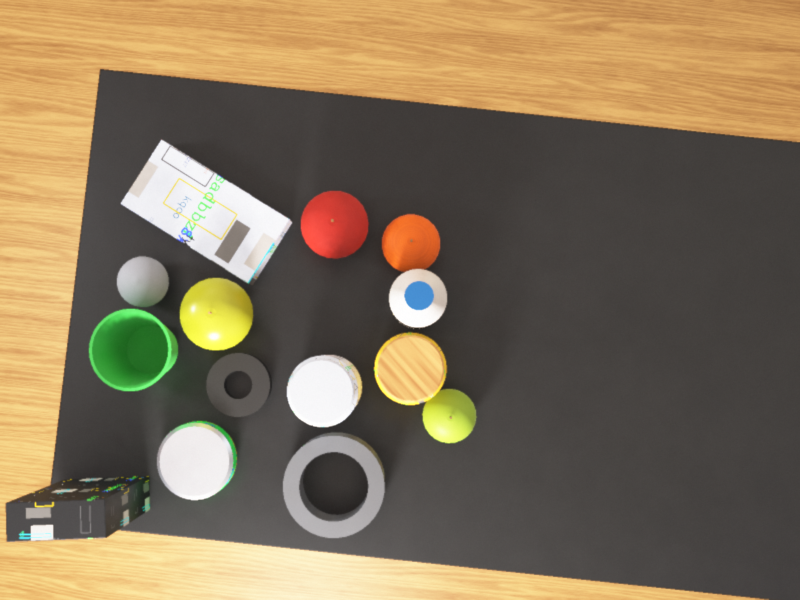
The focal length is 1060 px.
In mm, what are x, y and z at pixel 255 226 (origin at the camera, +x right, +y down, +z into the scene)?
(-162, -82, 1191)

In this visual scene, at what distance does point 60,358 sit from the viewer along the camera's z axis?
6.443ft

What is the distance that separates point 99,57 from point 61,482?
3.466 feet

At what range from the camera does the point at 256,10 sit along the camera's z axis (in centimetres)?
199.2

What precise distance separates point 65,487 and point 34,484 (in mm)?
889

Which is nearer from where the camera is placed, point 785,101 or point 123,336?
point 123,336

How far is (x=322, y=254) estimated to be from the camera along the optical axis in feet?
3.87

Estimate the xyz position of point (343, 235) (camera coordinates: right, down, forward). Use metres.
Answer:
(-0.062, -0.070, 1.159)

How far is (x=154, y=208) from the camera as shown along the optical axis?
1.19m

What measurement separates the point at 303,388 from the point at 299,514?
16.5 centimetres

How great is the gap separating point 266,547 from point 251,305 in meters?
0.89

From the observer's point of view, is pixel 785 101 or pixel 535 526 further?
pixel 785 101

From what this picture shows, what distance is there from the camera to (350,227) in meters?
1.16

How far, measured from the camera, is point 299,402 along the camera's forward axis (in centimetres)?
108.2

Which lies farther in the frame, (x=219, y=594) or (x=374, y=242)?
(x=219, y=594)

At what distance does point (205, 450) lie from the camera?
3.867 ft

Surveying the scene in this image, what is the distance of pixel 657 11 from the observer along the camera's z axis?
78.45 inches
